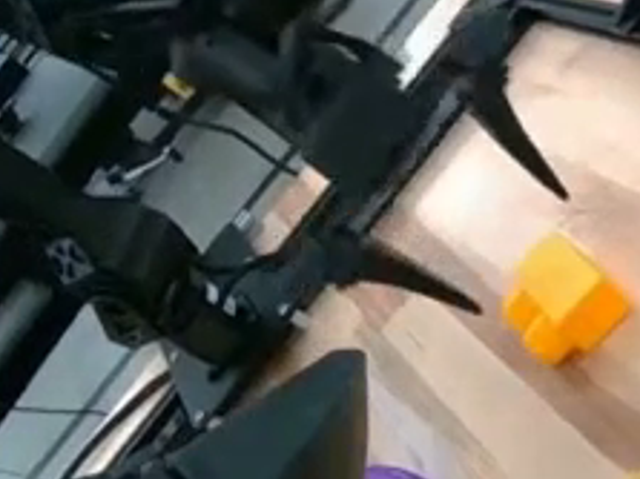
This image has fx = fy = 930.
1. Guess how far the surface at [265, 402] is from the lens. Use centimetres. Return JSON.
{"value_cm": 9.3}
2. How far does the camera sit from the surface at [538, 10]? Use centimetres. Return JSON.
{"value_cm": 73.4}
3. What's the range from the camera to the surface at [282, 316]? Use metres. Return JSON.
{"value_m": 0.752}
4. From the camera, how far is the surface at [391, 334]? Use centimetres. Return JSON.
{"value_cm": 66.5}
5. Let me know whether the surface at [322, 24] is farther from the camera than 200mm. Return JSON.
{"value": true}
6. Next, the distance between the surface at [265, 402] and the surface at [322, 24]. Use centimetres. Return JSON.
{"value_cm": 39.0}
